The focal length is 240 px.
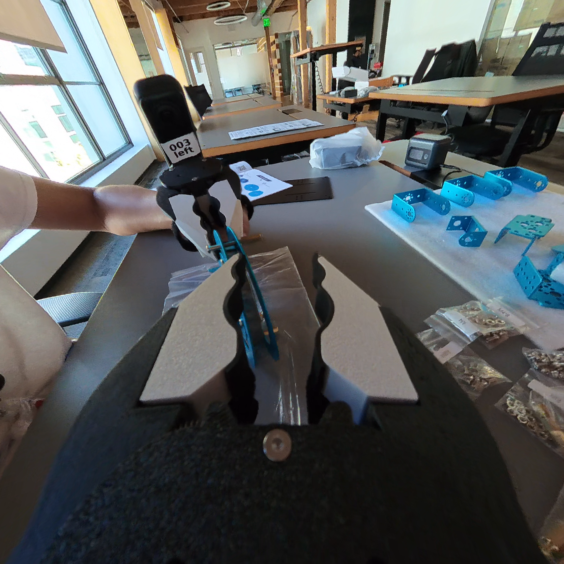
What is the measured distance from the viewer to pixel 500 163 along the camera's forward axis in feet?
4.550

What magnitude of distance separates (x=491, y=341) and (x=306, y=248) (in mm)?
233

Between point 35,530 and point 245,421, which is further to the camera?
point 245,421

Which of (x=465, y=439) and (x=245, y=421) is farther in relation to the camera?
(x=245, y=421)

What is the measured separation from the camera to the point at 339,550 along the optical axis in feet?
0.122

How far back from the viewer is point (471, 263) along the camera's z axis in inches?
11.19

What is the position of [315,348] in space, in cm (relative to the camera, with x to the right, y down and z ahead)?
(1.1, 2.1, 7.6)

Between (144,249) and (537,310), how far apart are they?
0.530m

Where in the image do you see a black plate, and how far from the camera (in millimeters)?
(305, 189), 536 millimeters

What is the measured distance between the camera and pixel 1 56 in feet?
6.640

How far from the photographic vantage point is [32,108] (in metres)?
2.254

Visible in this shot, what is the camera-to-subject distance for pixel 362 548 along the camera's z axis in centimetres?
3.8

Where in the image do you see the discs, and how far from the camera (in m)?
[272,345], 0.167 m

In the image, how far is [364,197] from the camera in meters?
0.466

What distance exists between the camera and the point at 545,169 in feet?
7.072

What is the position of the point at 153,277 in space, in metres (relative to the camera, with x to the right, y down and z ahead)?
(-0.190, -0.006, 0.350)

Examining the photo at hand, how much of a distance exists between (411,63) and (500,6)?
1.802 meters

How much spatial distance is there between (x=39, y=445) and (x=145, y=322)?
0.129 meters

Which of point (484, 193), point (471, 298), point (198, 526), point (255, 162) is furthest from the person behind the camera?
point (255, 162)
